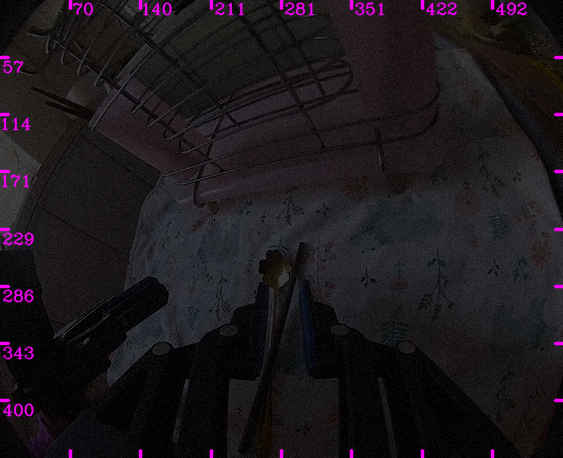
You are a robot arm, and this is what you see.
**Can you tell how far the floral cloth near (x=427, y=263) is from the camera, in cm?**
12.0cm

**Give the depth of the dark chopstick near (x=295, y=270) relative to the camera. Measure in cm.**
16.2cm

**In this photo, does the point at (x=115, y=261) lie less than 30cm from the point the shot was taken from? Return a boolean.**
False

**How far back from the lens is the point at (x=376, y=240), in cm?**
14.4cm

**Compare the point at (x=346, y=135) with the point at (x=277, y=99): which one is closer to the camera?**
The point at (x=346, y=135)

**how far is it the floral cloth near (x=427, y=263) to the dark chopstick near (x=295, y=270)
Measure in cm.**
9.4cm

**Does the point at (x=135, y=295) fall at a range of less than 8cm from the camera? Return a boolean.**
False

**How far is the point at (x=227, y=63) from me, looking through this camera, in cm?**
74.9cm

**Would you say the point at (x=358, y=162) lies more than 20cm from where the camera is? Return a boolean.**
False

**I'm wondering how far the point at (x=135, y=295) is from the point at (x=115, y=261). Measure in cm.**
83.6cm

